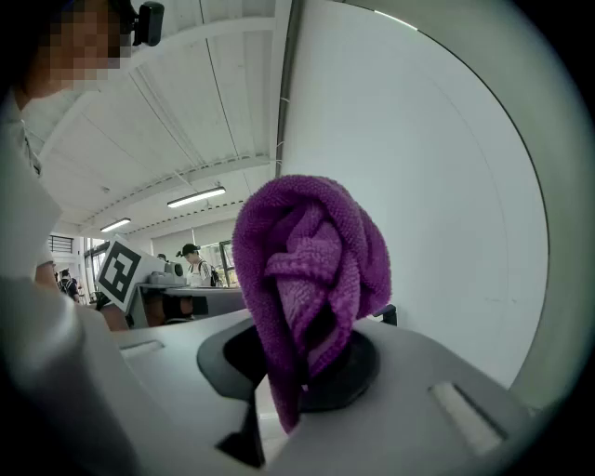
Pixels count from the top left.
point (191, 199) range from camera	2.36 meters
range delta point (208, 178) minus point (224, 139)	0.51 meters
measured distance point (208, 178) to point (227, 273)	3.32 meters
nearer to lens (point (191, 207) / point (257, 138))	point (257, 138)
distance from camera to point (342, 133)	0.65 meters
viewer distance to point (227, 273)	4.43 meters
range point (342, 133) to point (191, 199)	2.92 meters
